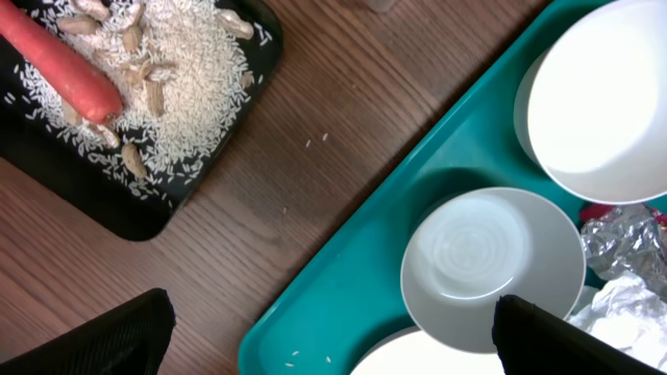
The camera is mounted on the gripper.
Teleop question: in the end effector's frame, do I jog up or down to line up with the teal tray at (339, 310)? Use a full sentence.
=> In the tool frame, pointing straight at the teal tray at (339, 310) requires the gripper to move down.
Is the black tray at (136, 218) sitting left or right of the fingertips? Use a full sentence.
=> Horizontally, the black tray at (136, 218) is offset from the gripper to the left.
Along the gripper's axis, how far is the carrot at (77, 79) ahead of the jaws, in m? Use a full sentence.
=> The approach-axis offset between the TCP and the carrot at (77, 79) is 0.164 meters.
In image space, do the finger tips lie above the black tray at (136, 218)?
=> No.
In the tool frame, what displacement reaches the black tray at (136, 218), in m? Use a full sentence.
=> Measured from the fingertips in gripper coordinates, the black tray at (136, 218) lies 0.154 meters left, 0.064 meters down and 0.154 meters forward.
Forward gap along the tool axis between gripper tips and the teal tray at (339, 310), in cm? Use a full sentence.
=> The forward offset of the teal tray at (339, 310) from the gripper's fingertips along the gripper's axis is 14.0 centimeters.
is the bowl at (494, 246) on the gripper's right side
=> yes
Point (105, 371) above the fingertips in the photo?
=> No.
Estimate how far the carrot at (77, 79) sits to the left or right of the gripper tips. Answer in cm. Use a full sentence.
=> To be in line with the carrot at (77, 79), the fingertips should slide 17.3 centimeters left.
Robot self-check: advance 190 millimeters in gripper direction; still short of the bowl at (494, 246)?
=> no
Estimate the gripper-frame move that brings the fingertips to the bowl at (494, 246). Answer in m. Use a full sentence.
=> The TCP reaches the bowl at (494, 246) after a tool-frame translation of 0.125 meters right, 0.084 meters down and 0.146 meters forward.
